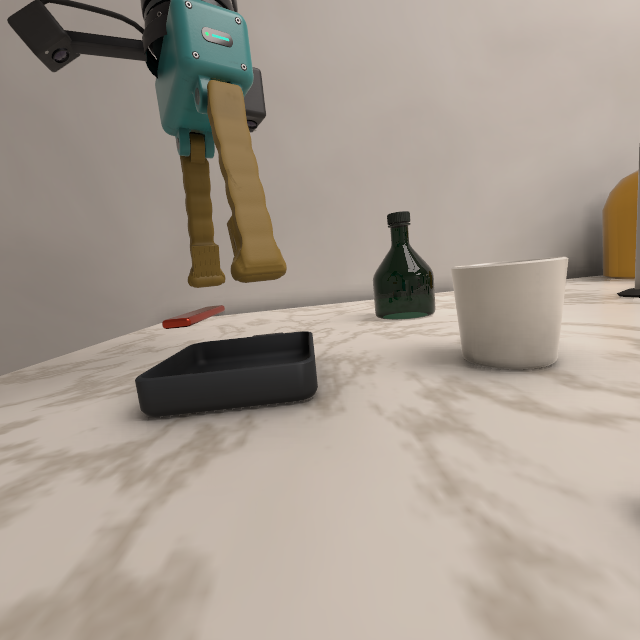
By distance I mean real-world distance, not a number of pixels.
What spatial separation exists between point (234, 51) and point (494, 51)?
69.5cm

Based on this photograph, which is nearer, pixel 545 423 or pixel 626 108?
pixel 545 423

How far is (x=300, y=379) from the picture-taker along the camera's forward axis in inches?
6.57

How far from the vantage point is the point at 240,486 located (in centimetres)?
10.6

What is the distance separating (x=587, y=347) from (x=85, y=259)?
81.3 cm

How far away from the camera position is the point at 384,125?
2.155 feet

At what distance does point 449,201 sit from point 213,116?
601mm

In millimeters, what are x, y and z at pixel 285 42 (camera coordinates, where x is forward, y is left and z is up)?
(629, 67, 536)

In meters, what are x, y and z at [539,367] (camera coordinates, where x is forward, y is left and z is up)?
(0.186, -0.126, -0.027)

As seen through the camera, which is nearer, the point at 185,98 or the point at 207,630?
the point at 207,630

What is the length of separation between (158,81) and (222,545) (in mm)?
312

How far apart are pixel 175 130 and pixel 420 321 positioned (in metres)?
0.300

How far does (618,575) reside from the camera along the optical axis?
65mm

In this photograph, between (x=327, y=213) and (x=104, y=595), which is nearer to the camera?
(x=104, y=595)

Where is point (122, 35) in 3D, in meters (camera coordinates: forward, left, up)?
(0.616, 0.374, 0.538)

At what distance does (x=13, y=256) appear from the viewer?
0.663 meters

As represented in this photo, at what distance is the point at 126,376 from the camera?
26.2cm

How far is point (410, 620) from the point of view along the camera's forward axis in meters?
0.061

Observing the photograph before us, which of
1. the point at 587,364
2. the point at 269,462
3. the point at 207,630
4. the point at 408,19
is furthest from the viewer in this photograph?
the point at 408,19

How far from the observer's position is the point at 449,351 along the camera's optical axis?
238 mm

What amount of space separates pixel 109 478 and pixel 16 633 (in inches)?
2.16

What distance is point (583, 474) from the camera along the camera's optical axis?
0.095 m

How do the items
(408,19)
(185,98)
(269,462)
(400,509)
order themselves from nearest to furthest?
(400,509) < (269,462) < (185,98) < (408,19)
